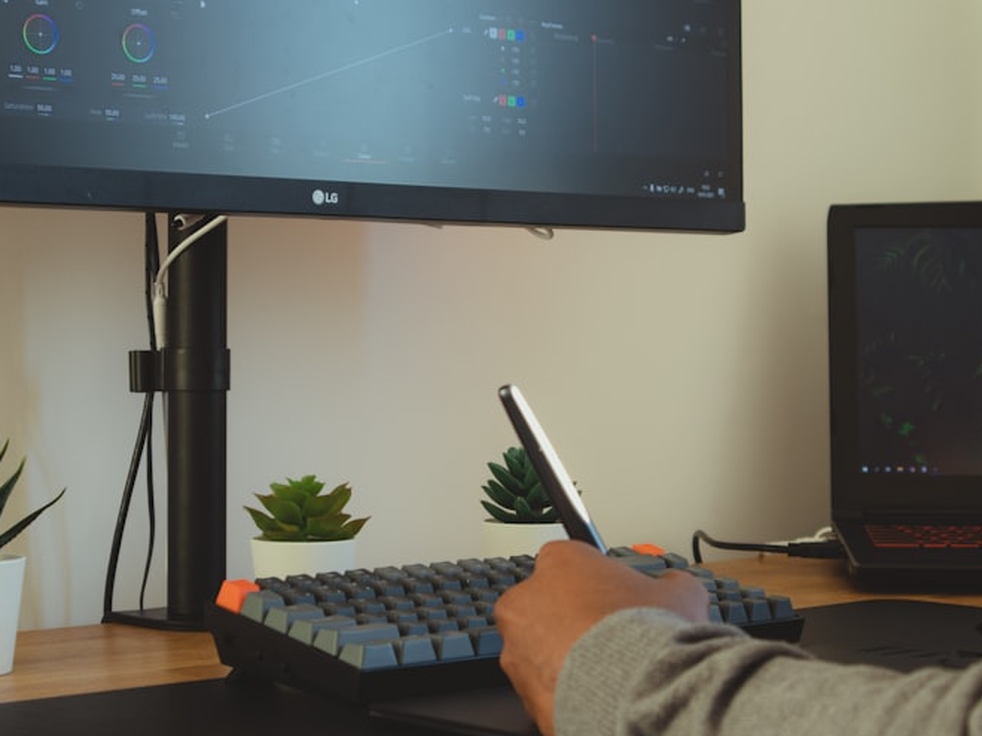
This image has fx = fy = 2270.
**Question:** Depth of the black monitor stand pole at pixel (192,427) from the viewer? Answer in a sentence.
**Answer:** Looking through the camera, the black monitor stand pole at pixel (192,427) is about 56.9 in away.

